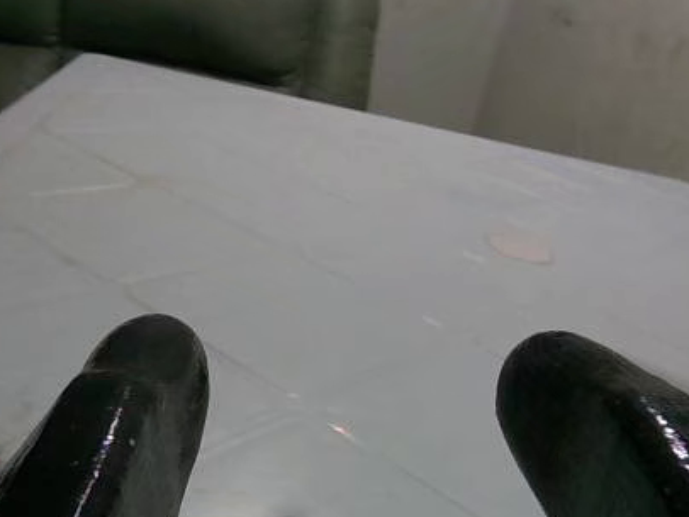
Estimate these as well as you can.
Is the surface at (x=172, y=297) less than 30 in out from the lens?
yes
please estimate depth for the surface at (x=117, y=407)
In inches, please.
2.8 in
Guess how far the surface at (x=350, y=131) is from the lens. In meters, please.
0.749 m
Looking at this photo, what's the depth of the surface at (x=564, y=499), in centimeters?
8.7 cm
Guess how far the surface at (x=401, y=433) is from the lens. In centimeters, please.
27.5 cm
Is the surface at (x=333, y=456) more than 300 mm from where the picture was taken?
no
